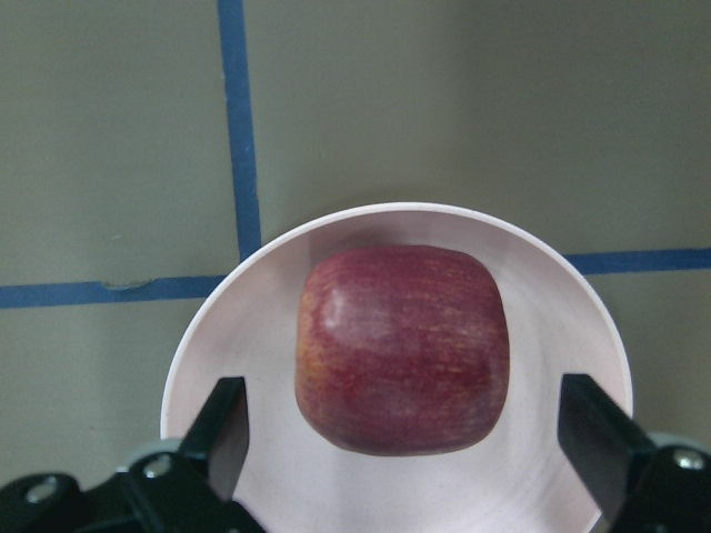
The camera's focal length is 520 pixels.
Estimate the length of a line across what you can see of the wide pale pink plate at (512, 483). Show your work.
Real size ≈ 18.4 cm
Edges: (171, 367), (627, 367)
Size in the image = 627 - 171 = 456 px
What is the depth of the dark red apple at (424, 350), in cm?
16.3
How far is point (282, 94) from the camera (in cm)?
21.0
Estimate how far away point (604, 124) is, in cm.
22.1
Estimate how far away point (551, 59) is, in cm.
21.3
